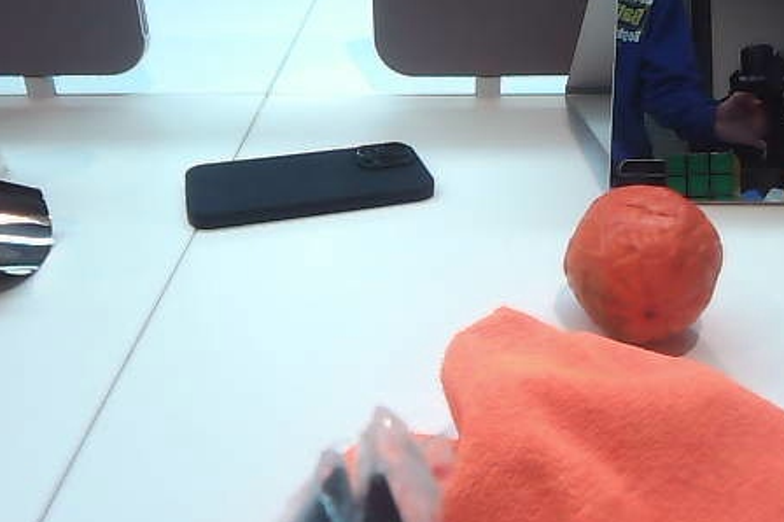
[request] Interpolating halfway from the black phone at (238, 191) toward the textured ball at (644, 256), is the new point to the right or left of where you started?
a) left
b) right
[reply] b) right
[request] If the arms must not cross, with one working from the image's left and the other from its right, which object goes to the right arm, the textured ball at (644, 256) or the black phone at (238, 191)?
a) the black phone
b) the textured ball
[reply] b) the textured ball
